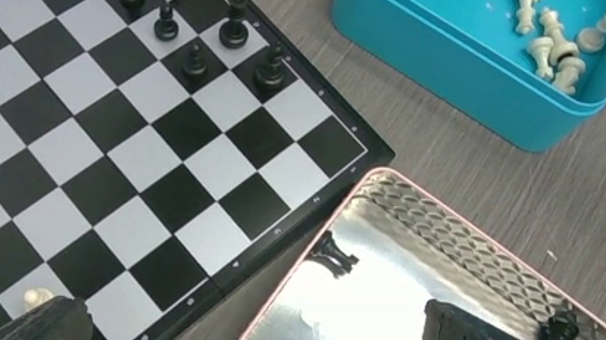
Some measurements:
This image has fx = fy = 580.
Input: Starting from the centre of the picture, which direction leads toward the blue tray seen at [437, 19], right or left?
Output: right
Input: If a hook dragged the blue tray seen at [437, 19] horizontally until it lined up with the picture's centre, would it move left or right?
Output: left
